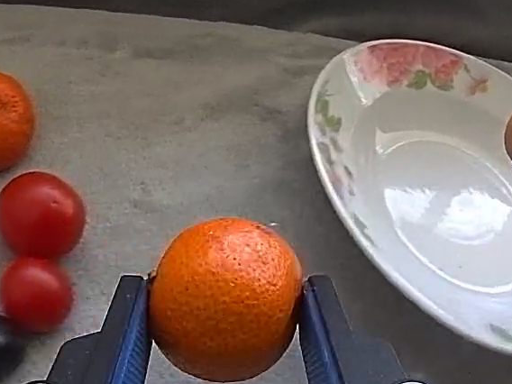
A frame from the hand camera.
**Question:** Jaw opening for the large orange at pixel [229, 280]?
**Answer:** Close to 0.029 metres.

